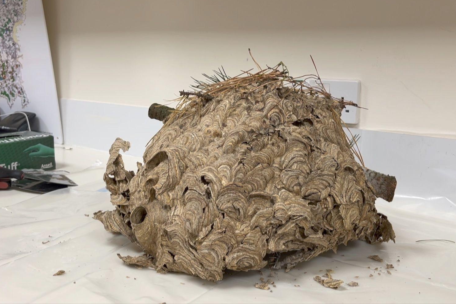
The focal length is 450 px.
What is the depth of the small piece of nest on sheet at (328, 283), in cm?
76.3
